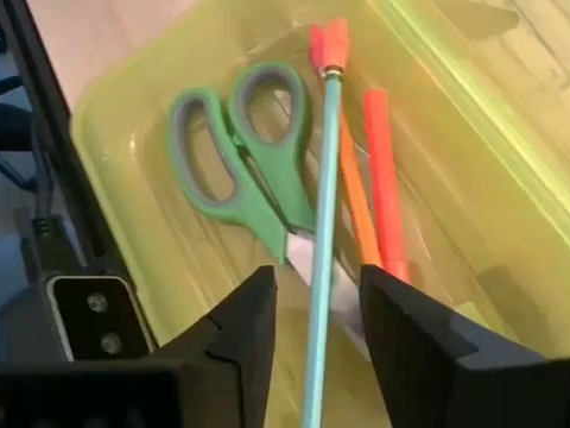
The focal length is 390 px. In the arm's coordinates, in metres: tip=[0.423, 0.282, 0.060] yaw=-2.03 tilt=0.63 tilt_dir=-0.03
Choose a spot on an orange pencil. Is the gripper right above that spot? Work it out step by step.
Orange pencil: pixel (356, 220)
Going straight down, the gripper lands at: (351, 286)
Error right in the image ≈ 0.003 m
Error up in the image ≈ 0.027 m
Image right, in the arm's axes = (cos(yaw), sin(yaw)) = (cos(-2.03), sin(-2.03)) = (-0.443, -0.896)
Image up, in the arm's axes = (-sin(yaw), cos(yaw)) = (0.896, -0.443)
Move = error right × image right + error up × image up = 0.003 × (-0.443, -0.896) + 0.027 × (0.896, -0.443) = (0.023, -0.015) m
Goal = tip + move = (0.423, 0.282) + (0.023, -0.015) = (0.446, 0.267) m
Length of the move = √(0.023² + (-0.015)²) = 0.027 m
Lined up (within 0.02 m)? 0.027 ≥ 0.02, so no
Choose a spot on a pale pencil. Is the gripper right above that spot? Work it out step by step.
Pale pencil: pixel (317, 296)
Going straight down, the gripper lands at: (351, 286)
Error right in the image ≈ -0.010 m
Error up in the image ≈ -0.004 m
Image right, in the arm's axes = (cos(yaw), sin(yaw)) = (cos(-2.03), sin(-2.03)) = (-0.443, -0.896)
Image up, in the arm's axes = (-sin(yaw), cos(yaw)) = (0.896, -0.443)
Move = error right × image right + error up × image up = -0.010 × (-0.443, -0.896) + (-0.004) × (0.896, -0.443) = (0.001, 0.011) m
Goal = tip + move = (0.423, 0.282) + (0.001, 0.011) = (0.424, 0.293) m
Length of the move = √(0.001² + 0.011²) = 0.011 m
Lined up (within 0.02 m)? 0.011 < 0.02, so yes
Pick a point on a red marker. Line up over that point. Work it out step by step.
Red marker: pixel (385, 178)
Going straight down, the gripper lands at: (351, 286)
Error right in the image ≈ 0.016 m
Error up in the image ≈ 0.045 m
Image right, in the arm's axes = (cos(yaw), sin(yaw)) = (cos(-2.03), sin(-2.03)) = (-0.443, -0.896)
Image up, in the arm's axes = (-sin(yaw), cos(yaw)) = (0.896, -0.443)
Move = error right × image right + error up × image up = 0.016 × (-0.443, -0.896) + 0.045 × (0.896, -0.443) = (0.033, -0.034) m
Goal = tip + move = (0.423, 0.282) + (0.033, -0.034) = (0.456, 0.248) m
Length of the move = √(0.033² + (-0.034)²) = 0.047 m
Lined up before the move (within 0.02 m)? 0.047 ≥ 0.02, so no
